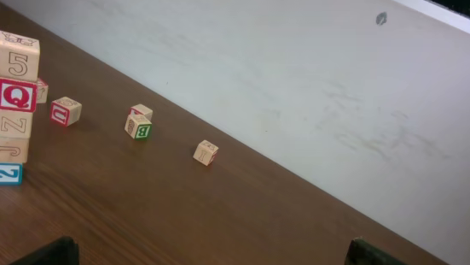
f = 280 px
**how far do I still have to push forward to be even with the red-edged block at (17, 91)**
around 0.170 meters

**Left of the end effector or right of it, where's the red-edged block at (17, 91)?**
left

